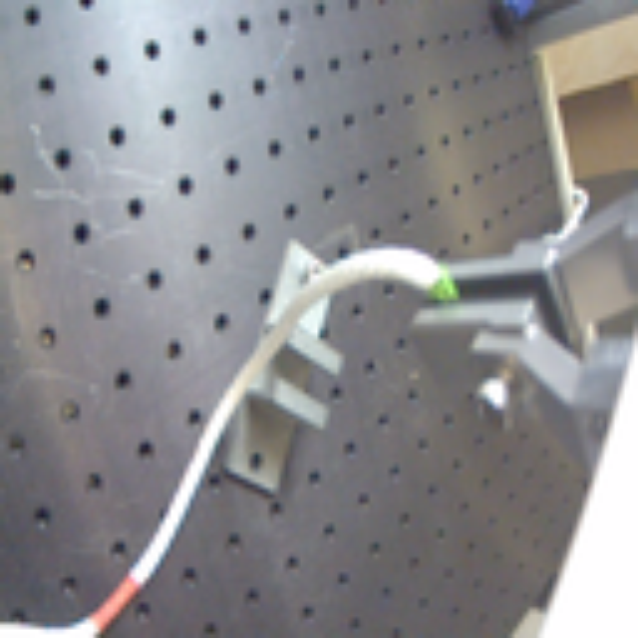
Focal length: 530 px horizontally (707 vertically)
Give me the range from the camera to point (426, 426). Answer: 0.313 metres
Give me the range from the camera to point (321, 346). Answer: 0.233 metres
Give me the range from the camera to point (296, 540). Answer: 0.259 metres
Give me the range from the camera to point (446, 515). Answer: 0.325 metres
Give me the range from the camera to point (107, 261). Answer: 0.205 metres
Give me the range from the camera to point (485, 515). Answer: 0.350 metres
